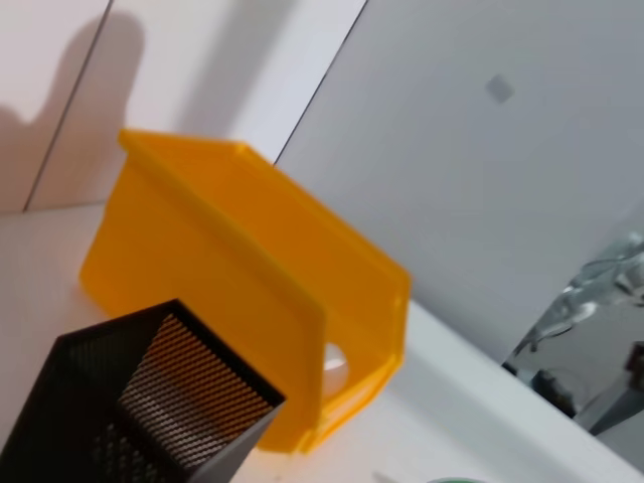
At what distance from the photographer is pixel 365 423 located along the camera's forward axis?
0.488 m

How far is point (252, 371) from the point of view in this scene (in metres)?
0.271

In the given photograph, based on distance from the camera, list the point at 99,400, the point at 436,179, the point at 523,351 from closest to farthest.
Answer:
the point at 99,400 < the point at 436,179 < the point at 523,351

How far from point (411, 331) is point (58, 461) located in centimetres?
50.4

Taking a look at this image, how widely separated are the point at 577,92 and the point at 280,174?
0.401m

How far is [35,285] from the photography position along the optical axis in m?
0.417

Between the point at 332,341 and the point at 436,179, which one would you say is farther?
the point at 436,179

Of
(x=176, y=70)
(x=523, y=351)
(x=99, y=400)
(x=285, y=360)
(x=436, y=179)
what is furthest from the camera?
(x=523, y=351)

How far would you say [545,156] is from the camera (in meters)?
0.727

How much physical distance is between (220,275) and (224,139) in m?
0.345

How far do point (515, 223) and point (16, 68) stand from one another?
57.1 cm

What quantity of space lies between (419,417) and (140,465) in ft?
1.208

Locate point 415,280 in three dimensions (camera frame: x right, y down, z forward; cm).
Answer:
(13.3, 4.9, 81.3)

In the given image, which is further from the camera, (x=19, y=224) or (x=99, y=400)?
(x=19, y=224)

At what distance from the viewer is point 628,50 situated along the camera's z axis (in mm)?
673

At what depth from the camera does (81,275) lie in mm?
435

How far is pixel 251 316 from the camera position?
36.7cm

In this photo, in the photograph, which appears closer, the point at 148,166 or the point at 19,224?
the point at 148,166

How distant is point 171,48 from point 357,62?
32.9 centimetres

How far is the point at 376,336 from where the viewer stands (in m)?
0.468

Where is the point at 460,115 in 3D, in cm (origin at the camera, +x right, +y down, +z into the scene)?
(17.7, -15.7, 75.1)

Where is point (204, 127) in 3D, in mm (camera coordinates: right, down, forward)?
(-114, -120, 634)

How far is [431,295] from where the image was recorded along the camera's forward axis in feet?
2.654
